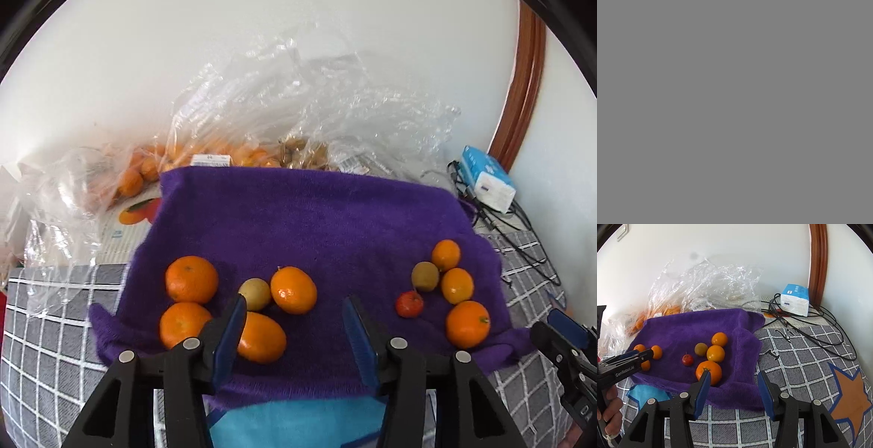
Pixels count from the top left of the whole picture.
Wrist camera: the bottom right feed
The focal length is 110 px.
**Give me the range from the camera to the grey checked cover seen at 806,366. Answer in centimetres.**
approx. 17.9 cm

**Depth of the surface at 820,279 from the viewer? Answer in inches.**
approx. 13.2 in

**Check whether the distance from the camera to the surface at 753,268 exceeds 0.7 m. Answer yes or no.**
no

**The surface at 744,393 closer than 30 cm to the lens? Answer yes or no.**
yes

